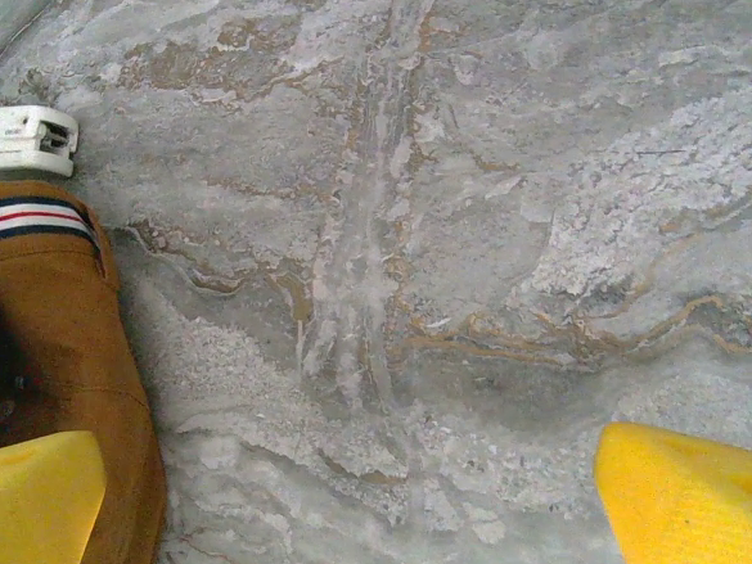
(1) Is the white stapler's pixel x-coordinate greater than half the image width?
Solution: no
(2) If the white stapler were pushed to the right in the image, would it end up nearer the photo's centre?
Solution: yes
